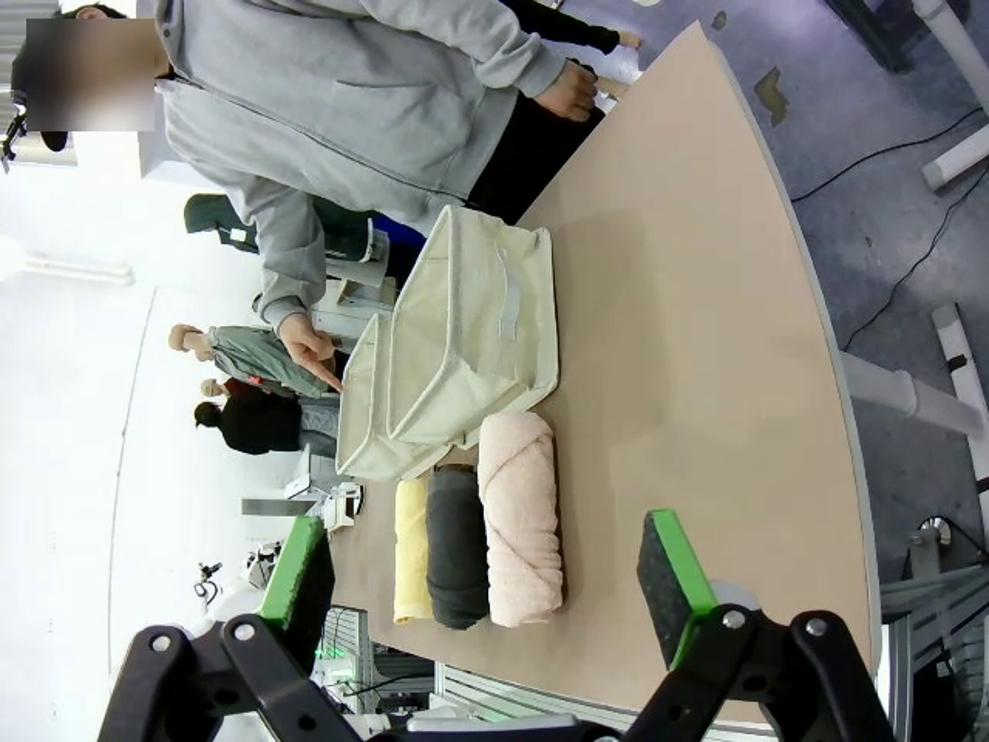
Roughly how long would you say the pale pink towel located at (516, 475) is?
[A] 12 cm
[B] 21 cm
B

How broad is the pale pink towel located at (516, 475)?
[A] 26 cm
[B] 13 cm
[C] 7 cm
[D] 4 cm
C

How far does the camera sit from the pale pink towel located at (516, 475)?
[A] 31 cm
[B] 54 cm
[C] 161 cm
[D] 93 cm
B

